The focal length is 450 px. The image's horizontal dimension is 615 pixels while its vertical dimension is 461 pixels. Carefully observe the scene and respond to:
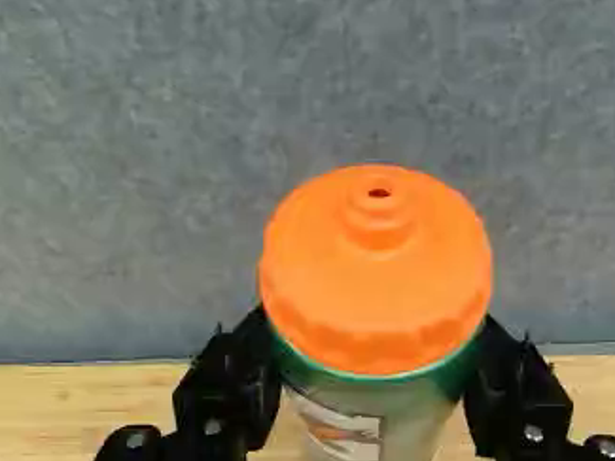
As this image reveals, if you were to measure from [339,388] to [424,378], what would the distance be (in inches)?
0.94

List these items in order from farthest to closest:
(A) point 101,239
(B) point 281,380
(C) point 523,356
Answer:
(A) point 101,239, (B) point 281,380, (C) point 523,356

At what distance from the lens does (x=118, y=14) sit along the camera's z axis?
19.6cm

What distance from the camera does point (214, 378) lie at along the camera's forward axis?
0.447 feet

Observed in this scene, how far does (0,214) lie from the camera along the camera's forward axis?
0.290 m

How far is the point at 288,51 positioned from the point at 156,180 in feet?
0.355

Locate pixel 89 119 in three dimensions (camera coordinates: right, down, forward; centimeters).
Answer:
(-10.3, -5.3, 23.6)

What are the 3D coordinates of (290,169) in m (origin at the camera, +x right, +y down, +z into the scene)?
(-0.008, -0.033, 0.251)

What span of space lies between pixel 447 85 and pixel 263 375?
0.151 meters

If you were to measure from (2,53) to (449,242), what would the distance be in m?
0.207

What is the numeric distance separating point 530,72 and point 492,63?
19mm

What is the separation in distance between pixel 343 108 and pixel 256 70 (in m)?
0.043

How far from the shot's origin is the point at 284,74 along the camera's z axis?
0.209 metres

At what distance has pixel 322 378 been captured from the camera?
0.409 feet

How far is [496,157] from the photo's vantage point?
23.4 cm

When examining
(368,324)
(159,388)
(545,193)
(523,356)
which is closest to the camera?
(368,324)

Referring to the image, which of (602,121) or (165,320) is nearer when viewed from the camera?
(602,121)

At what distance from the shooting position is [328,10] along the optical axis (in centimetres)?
18.7

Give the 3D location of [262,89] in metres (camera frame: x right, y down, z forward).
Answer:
(-0.020, -0.065, 0.216)

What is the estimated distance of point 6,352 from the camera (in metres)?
0.414

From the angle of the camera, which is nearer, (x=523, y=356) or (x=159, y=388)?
(x=523, y=356)

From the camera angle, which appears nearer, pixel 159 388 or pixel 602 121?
pixel 602 121

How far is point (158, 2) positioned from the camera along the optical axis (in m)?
0.191
